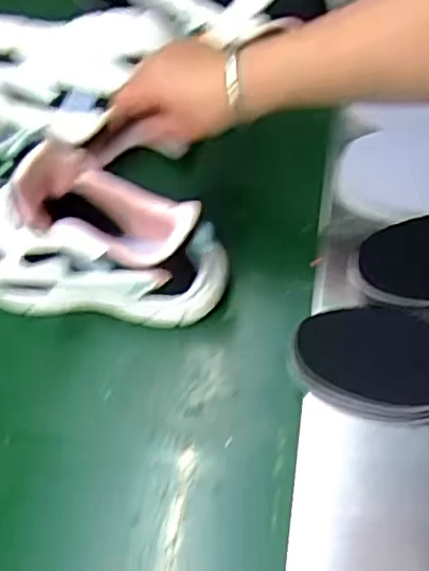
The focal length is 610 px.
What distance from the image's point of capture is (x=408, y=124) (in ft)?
1.890

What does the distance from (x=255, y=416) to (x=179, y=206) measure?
0.186 m

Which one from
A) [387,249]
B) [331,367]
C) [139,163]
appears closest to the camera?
[331,367]

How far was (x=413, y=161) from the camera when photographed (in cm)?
58.6

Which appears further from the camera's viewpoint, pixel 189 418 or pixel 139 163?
pixel 139 163

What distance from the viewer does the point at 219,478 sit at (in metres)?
0.503

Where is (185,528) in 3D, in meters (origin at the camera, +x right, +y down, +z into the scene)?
(-0.025, 0.204, 0.487)

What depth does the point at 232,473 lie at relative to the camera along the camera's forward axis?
50.4 centimetres

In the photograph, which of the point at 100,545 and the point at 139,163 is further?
the point at 139,163

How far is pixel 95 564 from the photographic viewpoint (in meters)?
0.486

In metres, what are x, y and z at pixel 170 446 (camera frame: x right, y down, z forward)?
(-0.039, 0.142, 0.524)

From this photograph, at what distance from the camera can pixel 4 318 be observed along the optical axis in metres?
0.600

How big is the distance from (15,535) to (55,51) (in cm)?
42.7

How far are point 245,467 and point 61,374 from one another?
192 mm

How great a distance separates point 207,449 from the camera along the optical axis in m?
0.517

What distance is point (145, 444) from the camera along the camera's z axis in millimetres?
529

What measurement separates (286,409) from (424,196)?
24.2cm

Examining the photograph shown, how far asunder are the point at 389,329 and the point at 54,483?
315 mm

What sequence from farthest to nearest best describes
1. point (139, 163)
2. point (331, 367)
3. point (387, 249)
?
point (139, 163) → point (387, 249) → point (331, 367)

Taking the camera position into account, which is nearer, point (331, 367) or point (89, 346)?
point (331, 367)

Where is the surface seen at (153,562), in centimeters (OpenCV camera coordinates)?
(-5.2, 23.0, 48.0)

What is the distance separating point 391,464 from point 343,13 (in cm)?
32.7

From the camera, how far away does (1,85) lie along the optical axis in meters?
0.619
